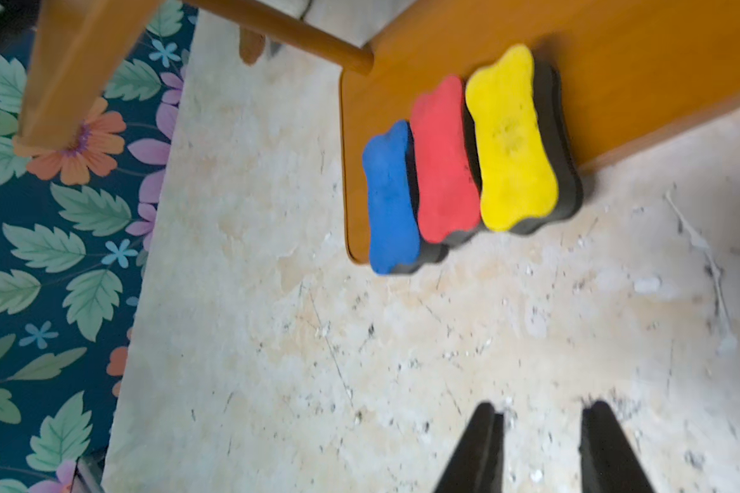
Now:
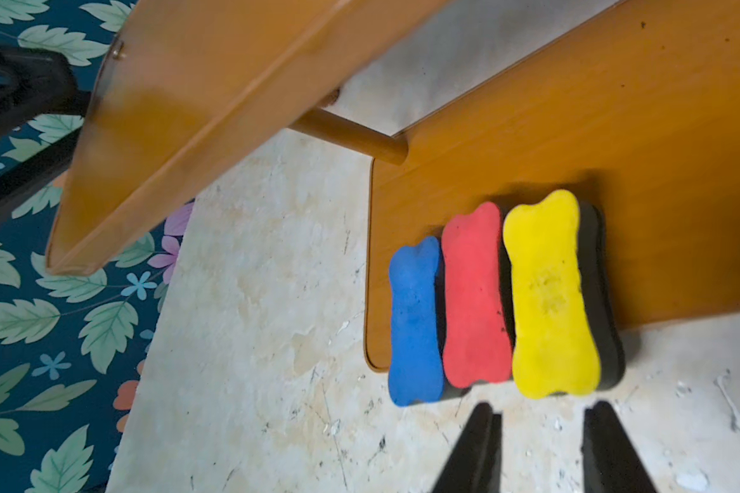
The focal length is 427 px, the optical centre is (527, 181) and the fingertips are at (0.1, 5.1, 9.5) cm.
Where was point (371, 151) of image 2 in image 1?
[339, 58]
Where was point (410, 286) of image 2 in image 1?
[383, 169]
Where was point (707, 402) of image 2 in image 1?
[657, 215]
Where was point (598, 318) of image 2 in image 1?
[555, 149]
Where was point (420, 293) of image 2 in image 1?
[393, 172]
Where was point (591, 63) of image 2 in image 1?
out of view
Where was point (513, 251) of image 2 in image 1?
[475, 110]
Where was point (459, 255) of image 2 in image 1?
[426, 128]
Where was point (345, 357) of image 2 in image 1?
[330, 265]
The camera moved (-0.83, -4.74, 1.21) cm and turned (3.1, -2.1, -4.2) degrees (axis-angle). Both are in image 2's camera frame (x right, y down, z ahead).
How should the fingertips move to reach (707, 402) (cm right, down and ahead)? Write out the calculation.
Match in image 1: (657, 215)
Lens distortion: small, but non-square pixels can throw off triangulation
Depth by eye ~ 14.9 cm
Right of the camera ~ 6.3 cm
Down from the camera ~ 7.2 cm
From the fingertips = (right, down, depth) - fingertips = (6.3, 7.2, 14.9) - (0.1, 5.1, 9.5) = (6.2, 2.1, 5.4) cm
Between the fingers? no
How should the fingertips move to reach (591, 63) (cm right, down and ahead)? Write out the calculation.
Match in image 1: out of view, so can't triangulate
Depth by eye ~ 20.5 cm
Right of the camera ~ 3.1 cm
Down from the camera ~ -5.3 cm
From the fingertips = (right, down, depth) - fingertips = (3.1, -5.3, 20.5) - (0.1, 5.1, 9.5) = (3.0, -10.4, 11.0) cm
Between the fingers? no
